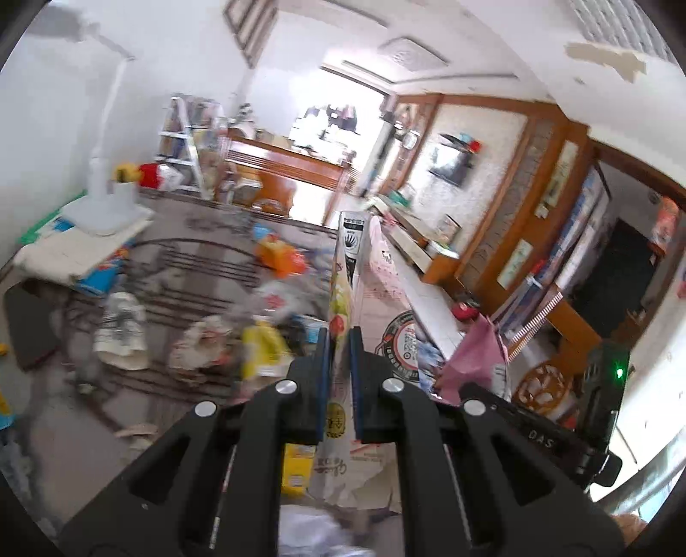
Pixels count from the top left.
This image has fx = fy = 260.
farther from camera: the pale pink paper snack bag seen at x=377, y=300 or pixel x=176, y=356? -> pixel x=176, y=356
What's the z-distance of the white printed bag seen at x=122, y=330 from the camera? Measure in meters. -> 0.219 meters
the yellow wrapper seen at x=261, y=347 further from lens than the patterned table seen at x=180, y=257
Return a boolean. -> false
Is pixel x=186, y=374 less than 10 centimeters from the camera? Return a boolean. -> false
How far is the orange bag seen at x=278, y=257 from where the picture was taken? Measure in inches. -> 19.0 inches
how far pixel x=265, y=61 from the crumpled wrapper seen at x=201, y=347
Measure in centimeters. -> 367.2 centimeters
